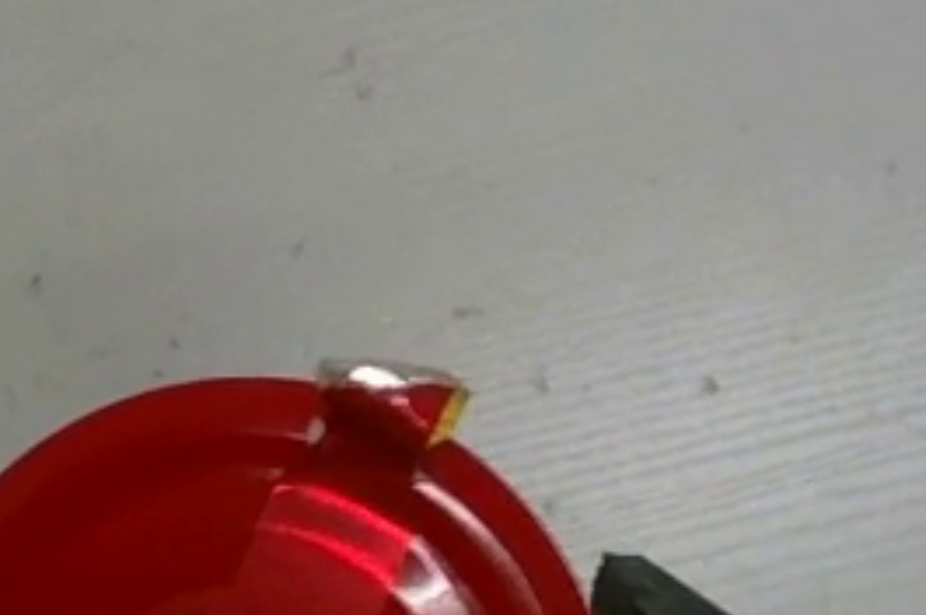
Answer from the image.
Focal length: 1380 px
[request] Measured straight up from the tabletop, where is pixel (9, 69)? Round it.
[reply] It's 0 cm up.
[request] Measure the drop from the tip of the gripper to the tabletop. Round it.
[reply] The drop is 11 cm.
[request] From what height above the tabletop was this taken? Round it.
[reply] The camera is at 25 cm.
